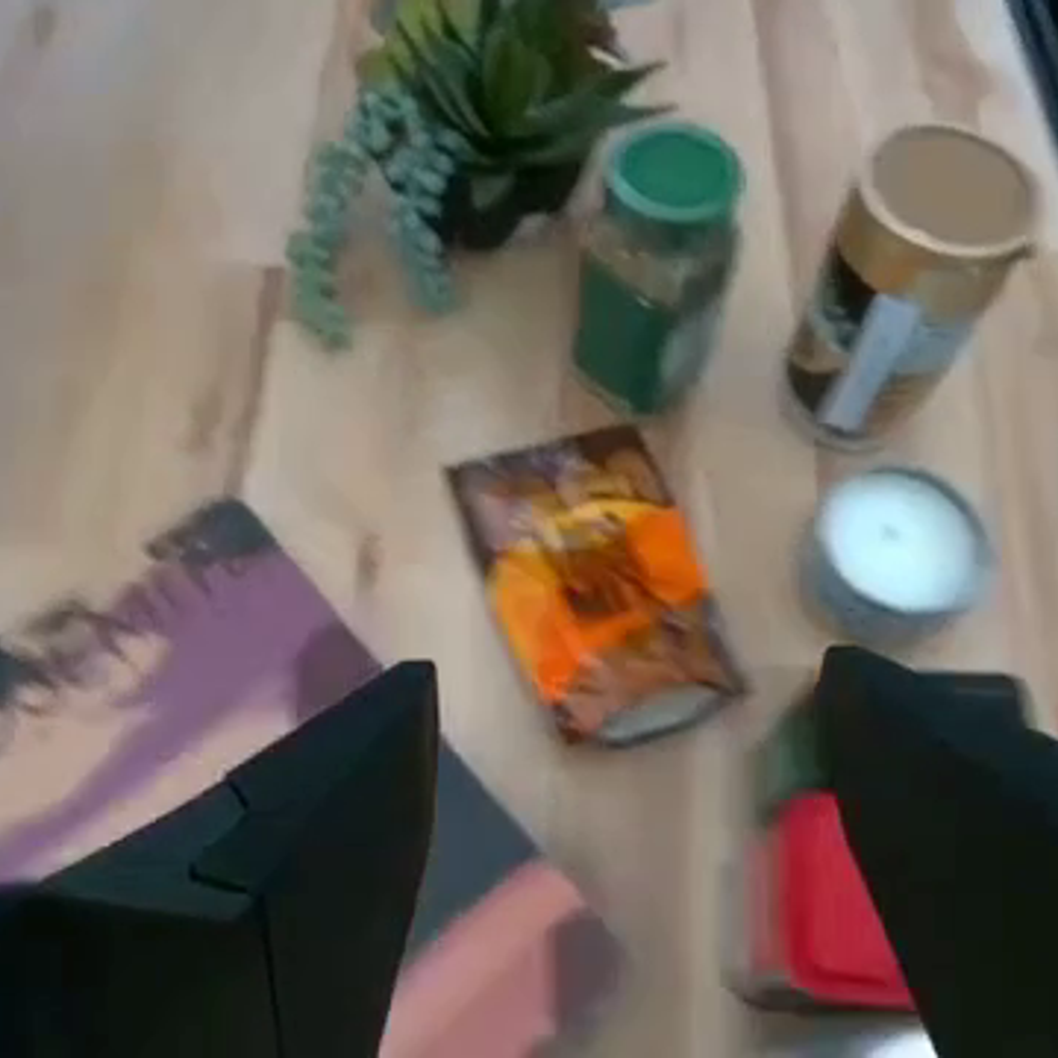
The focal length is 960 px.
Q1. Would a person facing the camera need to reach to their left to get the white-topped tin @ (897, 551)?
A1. yes

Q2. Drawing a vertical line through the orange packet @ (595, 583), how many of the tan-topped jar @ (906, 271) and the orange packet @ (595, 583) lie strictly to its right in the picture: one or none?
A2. one

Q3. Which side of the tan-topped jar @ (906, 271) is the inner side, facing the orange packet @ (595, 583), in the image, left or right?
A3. left

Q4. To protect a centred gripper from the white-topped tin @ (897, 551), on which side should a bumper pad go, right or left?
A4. right

